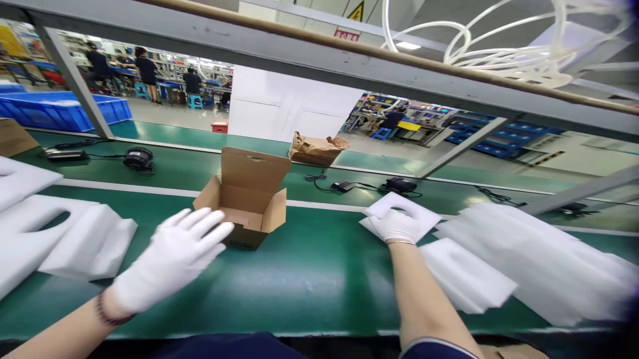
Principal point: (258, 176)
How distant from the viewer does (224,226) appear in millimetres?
251

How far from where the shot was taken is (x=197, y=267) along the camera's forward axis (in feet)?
0.698

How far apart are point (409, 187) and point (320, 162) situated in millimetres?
481

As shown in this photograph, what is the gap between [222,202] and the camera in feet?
1.681

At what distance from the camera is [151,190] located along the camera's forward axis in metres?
0.527

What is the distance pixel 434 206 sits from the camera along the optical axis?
4.180 feet

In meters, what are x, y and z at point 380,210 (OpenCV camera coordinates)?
(0.398, 0.145, 0.505)

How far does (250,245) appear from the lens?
0.407 meters

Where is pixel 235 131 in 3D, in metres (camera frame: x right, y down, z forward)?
(-0.284, -0.756, 1.954)

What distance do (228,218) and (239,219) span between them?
3.3 centimetres

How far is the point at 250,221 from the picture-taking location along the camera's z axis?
495 mm

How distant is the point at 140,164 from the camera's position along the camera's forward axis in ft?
2.080

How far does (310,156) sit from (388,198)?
505mm

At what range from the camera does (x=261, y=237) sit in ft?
1.305

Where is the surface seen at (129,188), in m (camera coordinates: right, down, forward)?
(-0.430, 0.051, 0.520)
